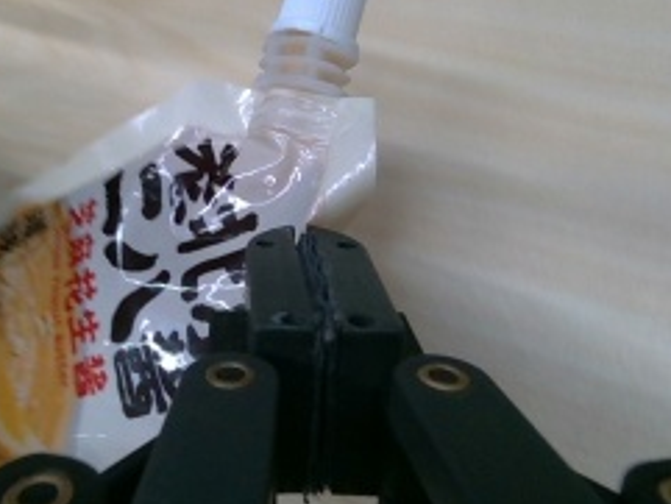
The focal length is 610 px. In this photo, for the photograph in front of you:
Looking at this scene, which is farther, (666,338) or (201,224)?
(666,338)

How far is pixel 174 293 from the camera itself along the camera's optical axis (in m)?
0.098

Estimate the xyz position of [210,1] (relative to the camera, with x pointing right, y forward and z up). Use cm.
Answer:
(-4.4, 20.5, 8.8)

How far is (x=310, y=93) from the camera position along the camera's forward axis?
0.104 metres

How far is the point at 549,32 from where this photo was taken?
0.173 meters

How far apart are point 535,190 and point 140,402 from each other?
106 mm

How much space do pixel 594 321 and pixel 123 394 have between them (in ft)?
0.323

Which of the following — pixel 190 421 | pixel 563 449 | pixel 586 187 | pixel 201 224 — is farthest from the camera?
pixel 586 187

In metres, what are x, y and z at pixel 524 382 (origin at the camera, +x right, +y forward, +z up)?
(0.039, 0.135, -0.027)

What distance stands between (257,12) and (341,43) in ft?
0.362

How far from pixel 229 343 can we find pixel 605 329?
8.8 cm

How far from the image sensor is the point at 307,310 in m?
0.078

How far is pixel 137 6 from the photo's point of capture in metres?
0.212

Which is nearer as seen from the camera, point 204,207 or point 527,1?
point 204,207

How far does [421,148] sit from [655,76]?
58 millimetres

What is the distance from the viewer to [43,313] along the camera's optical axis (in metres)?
0.125

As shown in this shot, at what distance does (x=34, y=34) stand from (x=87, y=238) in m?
0.147

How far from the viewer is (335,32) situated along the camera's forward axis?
10.0cm

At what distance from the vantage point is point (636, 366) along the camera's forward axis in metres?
0.133

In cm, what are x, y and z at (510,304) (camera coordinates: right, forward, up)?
(3.8, 14.3, -1.2)

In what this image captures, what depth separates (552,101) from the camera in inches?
6.43

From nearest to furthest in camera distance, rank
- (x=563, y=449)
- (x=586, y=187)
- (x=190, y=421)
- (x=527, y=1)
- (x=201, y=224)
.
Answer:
1. (x=190, y=421)
2. (x=201, y=224)
3. (x=563, y=449)
4. (x=586, y=187)
5. (x=527, y=1)

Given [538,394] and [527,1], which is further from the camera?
[527,1]
